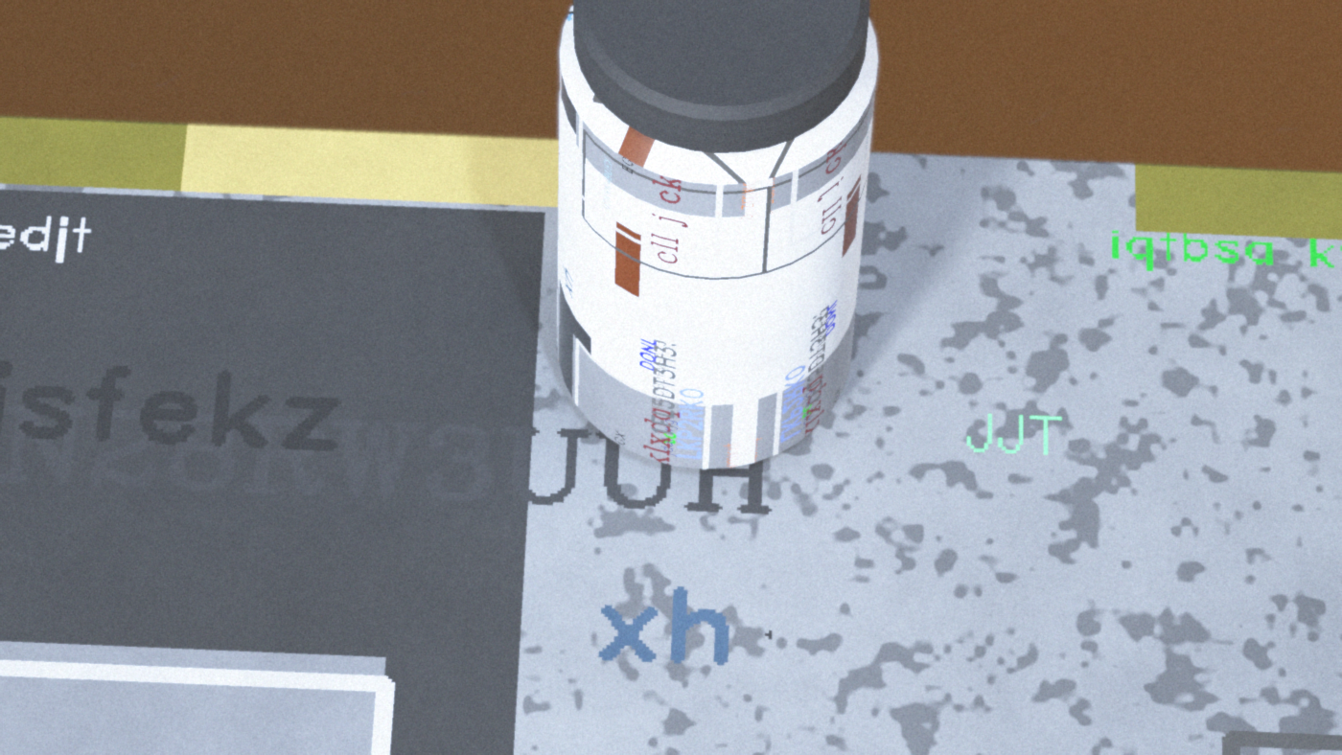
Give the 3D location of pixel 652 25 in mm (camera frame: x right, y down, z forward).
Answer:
(-4, -69, 1092)

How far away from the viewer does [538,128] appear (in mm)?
2088

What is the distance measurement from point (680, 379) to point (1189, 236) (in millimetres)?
137

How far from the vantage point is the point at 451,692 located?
115.9cm

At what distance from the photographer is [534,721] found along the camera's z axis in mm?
1156

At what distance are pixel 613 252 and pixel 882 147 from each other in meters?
0.965

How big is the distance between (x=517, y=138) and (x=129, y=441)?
116 millimetres

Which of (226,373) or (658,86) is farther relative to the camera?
(226,373)

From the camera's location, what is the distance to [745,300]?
1131mm

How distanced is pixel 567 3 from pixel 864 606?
0.971 metres

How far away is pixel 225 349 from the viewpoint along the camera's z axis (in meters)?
1.205

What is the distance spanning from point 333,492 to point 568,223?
0.087 metres

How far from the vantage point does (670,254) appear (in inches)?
44.04

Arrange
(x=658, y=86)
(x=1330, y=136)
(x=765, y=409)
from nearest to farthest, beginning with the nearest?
(x=658, y=86), (x=765, y=409), (x=1330, y=136)

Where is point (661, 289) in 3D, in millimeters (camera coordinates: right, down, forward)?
(-2, -18, 1130)

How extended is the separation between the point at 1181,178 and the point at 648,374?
5.85 inches

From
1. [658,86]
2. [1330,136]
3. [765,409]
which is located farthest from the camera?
[1330,136]

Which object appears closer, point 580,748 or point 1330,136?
point 580,748

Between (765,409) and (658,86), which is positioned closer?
(658,86)

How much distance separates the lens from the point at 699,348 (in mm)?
1145

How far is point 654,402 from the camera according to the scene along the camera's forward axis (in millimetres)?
1166

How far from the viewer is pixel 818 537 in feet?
3.878

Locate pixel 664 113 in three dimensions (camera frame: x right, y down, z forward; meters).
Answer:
(-0.001, -0.052, 1.084)
